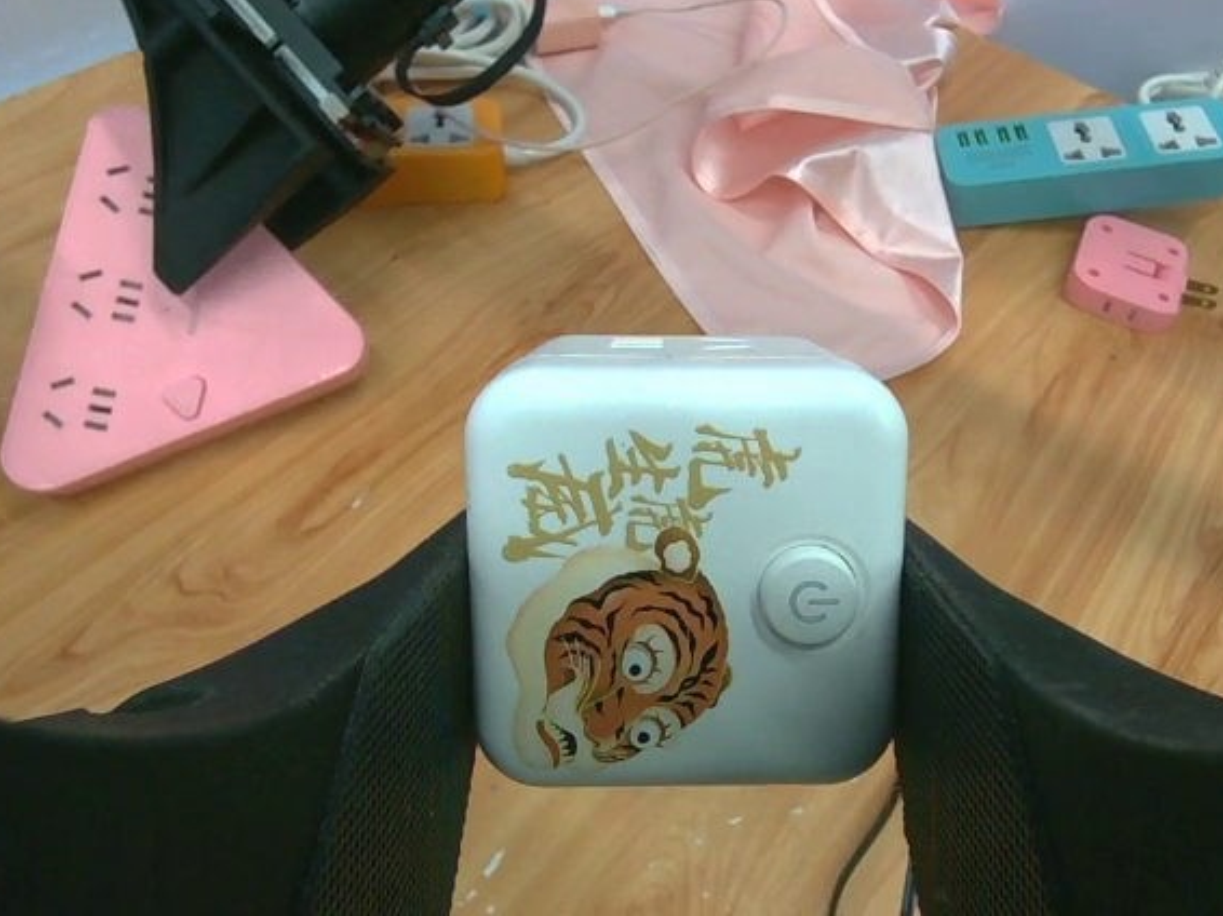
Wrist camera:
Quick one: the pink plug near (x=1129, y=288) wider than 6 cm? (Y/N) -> Y.
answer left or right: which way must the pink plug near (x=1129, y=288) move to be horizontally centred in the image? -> Left.
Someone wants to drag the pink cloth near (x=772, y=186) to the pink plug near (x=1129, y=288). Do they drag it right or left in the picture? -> Right.
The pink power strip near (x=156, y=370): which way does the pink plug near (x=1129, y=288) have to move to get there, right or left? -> Left.
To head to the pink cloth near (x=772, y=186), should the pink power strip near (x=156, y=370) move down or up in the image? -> Up.
